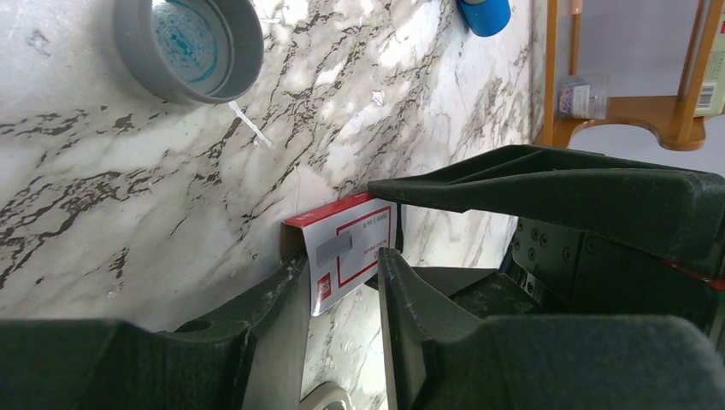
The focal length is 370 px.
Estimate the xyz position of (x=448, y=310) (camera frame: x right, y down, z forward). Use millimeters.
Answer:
(19, 23, 83)

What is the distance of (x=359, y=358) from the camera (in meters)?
0.202

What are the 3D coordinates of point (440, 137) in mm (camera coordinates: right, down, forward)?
(50, -48, 248)

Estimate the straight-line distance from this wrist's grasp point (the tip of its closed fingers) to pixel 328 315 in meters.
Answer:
0.041

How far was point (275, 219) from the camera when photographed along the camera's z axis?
0.452 feet

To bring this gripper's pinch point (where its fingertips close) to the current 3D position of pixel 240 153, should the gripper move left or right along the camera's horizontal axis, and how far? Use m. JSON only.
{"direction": "left", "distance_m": 0.034}

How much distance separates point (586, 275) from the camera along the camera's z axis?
14.2 cm

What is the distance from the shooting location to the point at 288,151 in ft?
0.454

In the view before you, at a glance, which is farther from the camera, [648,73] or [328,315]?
[648,73]

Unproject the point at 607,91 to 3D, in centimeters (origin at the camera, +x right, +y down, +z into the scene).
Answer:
(32.1, -15.6, 48.6)

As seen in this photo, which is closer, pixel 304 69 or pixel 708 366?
pixel 708 366

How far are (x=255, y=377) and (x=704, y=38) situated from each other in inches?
19.97

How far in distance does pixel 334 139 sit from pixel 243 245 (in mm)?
60

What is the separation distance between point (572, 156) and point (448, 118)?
4.71 inches

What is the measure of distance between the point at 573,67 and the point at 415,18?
476 mm

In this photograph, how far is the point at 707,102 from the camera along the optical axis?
428 millimetres

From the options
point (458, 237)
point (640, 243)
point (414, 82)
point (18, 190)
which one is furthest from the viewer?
point (458, 237)

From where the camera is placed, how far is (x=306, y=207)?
0.151 metres

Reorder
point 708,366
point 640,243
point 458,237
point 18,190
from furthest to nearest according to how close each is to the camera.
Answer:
point 458,237 > point 640,243 > point 18,190 > point 708,366

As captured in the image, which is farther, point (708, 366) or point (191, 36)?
point (191, 36)

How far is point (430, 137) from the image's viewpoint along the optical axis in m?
0.235

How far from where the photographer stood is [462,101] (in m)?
0.269

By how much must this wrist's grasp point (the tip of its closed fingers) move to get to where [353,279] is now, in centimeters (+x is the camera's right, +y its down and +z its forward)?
(0.2, 1.3, 2.0)

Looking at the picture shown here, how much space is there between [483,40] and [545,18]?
8.69 inches

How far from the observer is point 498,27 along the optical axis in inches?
9.73

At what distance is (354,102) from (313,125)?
0.029 meters

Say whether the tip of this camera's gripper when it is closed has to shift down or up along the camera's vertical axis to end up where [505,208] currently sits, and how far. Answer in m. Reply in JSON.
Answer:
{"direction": "up", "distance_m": 0.019}
